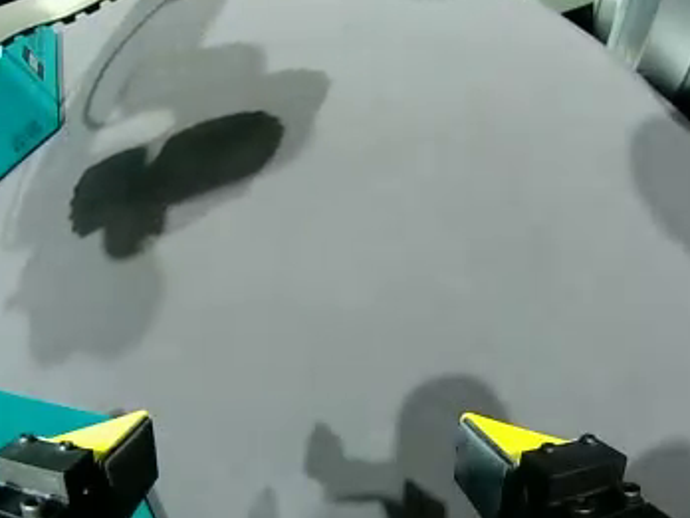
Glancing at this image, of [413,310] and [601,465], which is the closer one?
[601,465]

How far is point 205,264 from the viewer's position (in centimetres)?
32.7

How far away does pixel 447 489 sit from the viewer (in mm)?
234

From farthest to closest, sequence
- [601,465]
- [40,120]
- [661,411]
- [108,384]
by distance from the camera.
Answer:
[40,120] > [108,384] > [661,411] > [601,465]

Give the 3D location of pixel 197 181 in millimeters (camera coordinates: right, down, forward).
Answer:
(-135, -72, 365)

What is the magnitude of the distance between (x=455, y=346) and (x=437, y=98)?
22.8 centimetres

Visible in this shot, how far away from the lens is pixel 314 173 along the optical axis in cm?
34.8

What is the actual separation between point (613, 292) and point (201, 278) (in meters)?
0.32

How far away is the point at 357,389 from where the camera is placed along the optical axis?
27.1cm

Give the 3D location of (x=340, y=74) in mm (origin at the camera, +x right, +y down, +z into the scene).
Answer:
(-3, -186, 396)

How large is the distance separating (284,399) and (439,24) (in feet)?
1.36

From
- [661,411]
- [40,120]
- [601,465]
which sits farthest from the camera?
[40,120]

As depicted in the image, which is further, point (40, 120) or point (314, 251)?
point (40, 120)

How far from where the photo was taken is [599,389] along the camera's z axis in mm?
243

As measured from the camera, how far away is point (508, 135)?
33.7 cm

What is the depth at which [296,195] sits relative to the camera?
1.120 ft

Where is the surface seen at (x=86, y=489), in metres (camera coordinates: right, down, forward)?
(-0.053, 0.048, 0.065)

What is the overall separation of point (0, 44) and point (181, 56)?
314 millimetres

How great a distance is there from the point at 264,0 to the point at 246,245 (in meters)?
0.38

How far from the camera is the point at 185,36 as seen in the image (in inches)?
18.92

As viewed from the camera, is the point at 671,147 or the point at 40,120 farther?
the point at 40,120

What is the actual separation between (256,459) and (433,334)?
5.83 inches

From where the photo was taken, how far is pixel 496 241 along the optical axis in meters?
0.30
